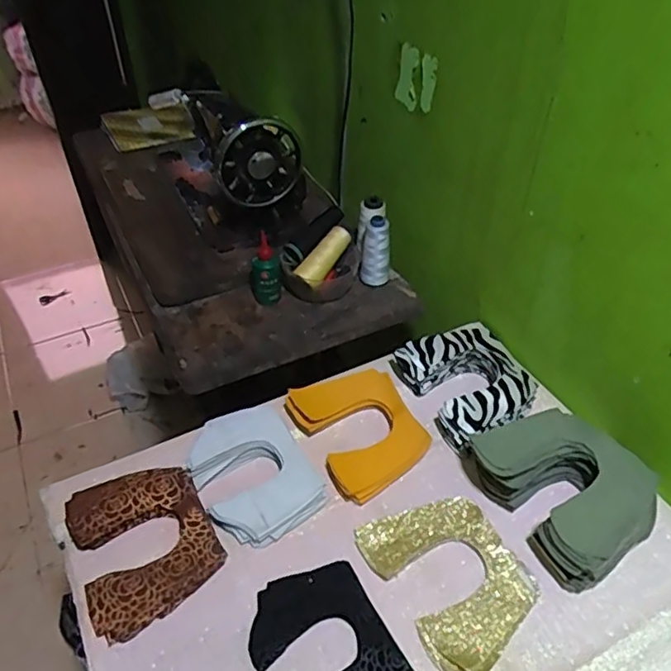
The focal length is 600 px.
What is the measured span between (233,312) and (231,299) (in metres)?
0.02

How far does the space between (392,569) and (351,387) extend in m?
0.23

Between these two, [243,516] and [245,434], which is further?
[245,434]

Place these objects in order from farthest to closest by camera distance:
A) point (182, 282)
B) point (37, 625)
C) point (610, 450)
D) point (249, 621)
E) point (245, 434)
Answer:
point (37, 625) → point (182, 282) → point (245, 434) → point (610, 450) → point (249, 621)

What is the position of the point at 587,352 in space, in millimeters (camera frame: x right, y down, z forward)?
(300, 20, 715)

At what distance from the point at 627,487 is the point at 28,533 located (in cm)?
139.1

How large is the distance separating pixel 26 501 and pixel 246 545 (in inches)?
46.73

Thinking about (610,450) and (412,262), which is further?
(412,262)

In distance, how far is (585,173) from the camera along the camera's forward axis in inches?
25.64

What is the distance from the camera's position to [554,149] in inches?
26.75

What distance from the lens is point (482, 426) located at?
710 millimetres

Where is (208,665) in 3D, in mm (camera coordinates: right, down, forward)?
(-117, 305, 554)

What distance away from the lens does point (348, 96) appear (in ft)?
3.42

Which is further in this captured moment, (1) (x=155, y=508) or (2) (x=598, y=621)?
(1) (x=155, y=508)

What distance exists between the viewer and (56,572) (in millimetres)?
1402

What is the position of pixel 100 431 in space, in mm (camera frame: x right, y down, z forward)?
(-679, 278, 1733)

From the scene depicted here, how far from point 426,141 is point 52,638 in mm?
1240

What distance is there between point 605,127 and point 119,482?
24.92 inches

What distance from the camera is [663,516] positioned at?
656mm

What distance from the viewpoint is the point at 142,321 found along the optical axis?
203.7cm

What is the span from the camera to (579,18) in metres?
0.59

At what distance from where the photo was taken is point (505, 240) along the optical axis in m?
0.80

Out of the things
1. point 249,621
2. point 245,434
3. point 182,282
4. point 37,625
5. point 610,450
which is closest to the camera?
point 249,621
